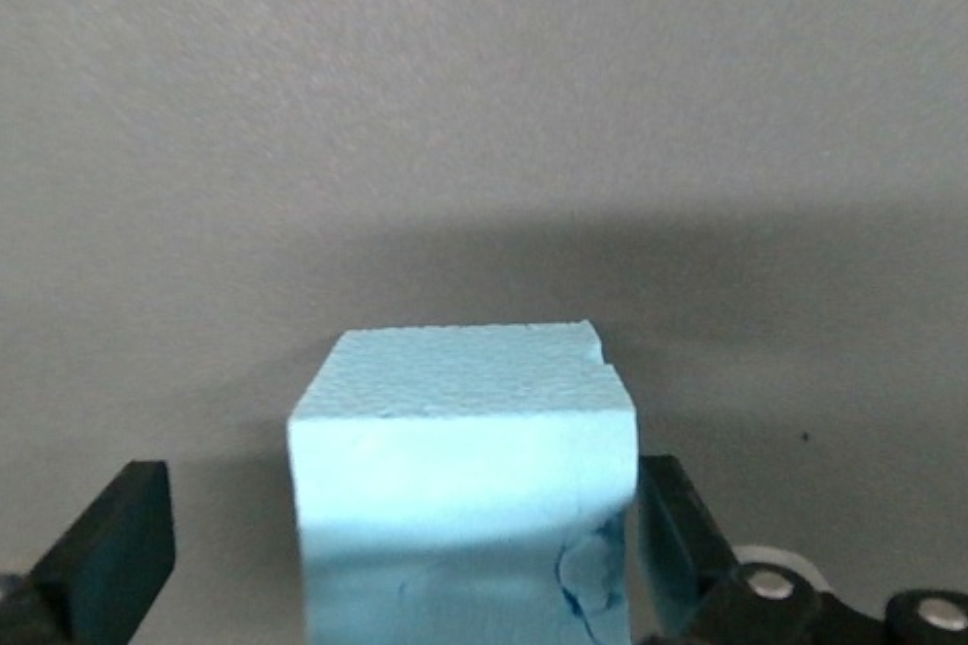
Operator: Are my finger tips less than 0.1 m off from the light blue block @ (466, 456)? True or false?
Robot: true
